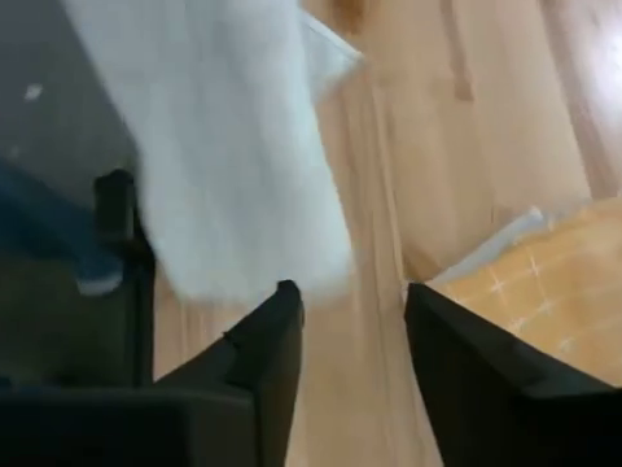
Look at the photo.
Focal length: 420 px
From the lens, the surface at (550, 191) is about 37.1 cm away.
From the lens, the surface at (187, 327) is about 33.1 cm away.
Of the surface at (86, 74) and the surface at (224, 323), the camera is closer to the surface at (224, 323).
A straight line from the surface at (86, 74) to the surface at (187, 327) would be 24.6 cm long.
